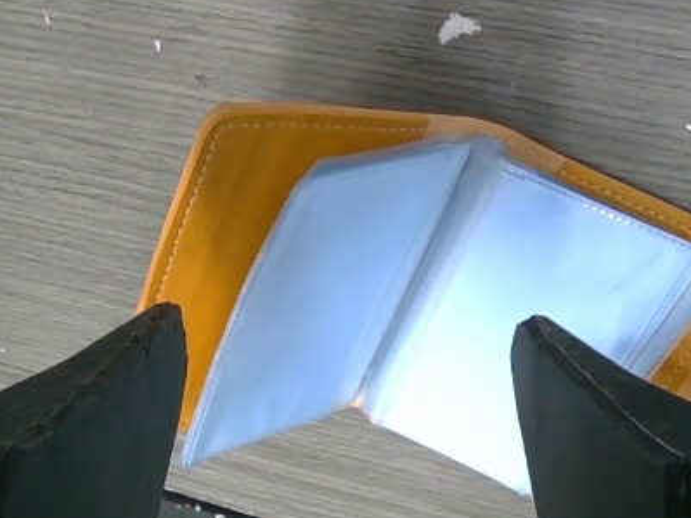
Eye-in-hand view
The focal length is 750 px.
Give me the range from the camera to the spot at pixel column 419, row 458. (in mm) about 251 millimetres
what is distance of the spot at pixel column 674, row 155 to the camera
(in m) about 0.183 metres
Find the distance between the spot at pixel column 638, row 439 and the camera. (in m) about 0.083 metres
